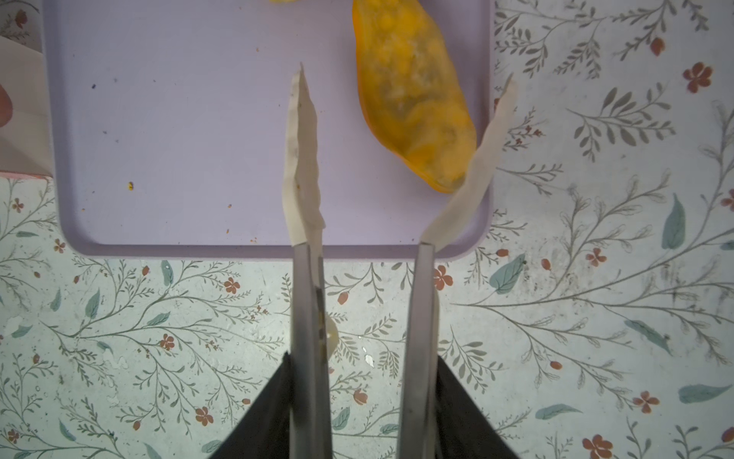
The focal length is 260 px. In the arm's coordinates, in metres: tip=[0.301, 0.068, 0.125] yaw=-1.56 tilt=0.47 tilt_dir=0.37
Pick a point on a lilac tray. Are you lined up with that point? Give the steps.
Lilac tray: at (169, 75)
Going straight down, the gripper lands at: (386, 286)
Gap right in the picture ≈ -0.190 m
Gap up in the picture ≈ 0.167 m
Picture right, in the arm's axes = (cos(yaw), sin(yaw)) = (cos(-1.56), sin(-1.56)) = (0.011, -1.000)
Picture up, in the arm's axes = (-sin(yaw), cos(yaw)) = (1.000, 0.011)
Move = gap right · picture right + gap up · picture up = -0.190 · (0.011, -1.000) + 0.167 · (1.000, 0.011) = (0.165, 0.192) m
Goal = tip + move = (0.301, 0.068) + (0.165, 0.192) = (0.466, 0.260) m
Length of the move = √(0.165² + 0.192²) = 0.253 m
Lined up (within 0.02 m)? 0.253 ≥ 0.02, so no
